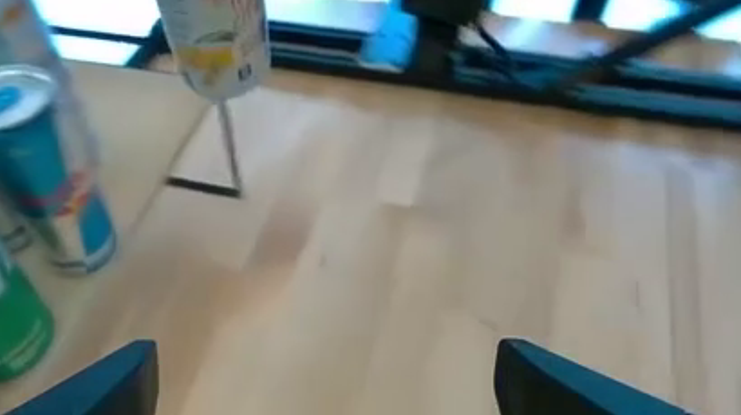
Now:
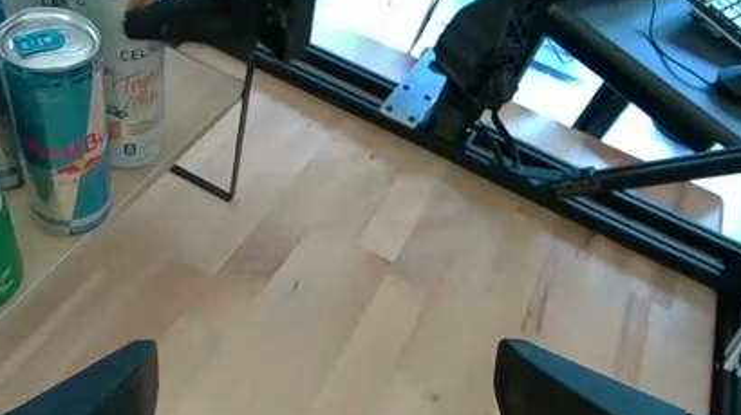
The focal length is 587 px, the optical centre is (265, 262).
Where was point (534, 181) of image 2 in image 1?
[534, 85]
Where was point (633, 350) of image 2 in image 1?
[685, 227]
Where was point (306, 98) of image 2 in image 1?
[285, 75]
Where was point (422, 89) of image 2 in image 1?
[396, 31]
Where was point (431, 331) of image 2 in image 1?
[469, 263]
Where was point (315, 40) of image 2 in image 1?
[278, 16]
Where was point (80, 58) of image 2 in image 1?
[39, 105]
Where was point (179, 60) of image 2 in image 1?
[147, 77]
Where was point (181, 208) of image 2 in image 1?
[194, 217]
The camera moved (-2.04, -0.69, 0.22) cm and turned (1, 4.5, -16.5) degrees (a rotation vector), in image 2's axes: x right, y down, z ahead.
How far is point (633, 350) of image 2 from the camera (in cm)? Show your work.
In image 1: (685, 227)
Lens distortion: small
Corrected for the turn = (685, 227) rotated by (-1, -4.5, 16.5) degrees = (611, 347)
Shift in x = 611 - 633 = -22 px
Pixels from centre = 611 - 265 = 346 px
Depth = (focal length × move right - pixels from centre × move ahead) / shift = (587 × (-2.04) - 346 × 0.22) / (-22) = (-1197.48 - 76.12) / (-22) = -1273.6 / (-22) = 57.9 cm
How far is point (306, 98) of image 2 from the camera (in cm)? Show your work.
In image 1: (285, 75)
Lens distortion: small
Corrected for the turn = (285, 75) rotated by (-1, -4.5, 16.5) degrees = (290, 93)
Shift in x = 290 - 306 = -16 px
Pixels from centre = 290 - 265 = 25 px
Depth = (focal length × move right - pixels from centre × move ahead) / shift = (587 × (-2.04) - 25 × 0.22) / (-16) = (-1197.48 - 5.5) / (-16) = -1202.98 / (-16) = 75.2 cm
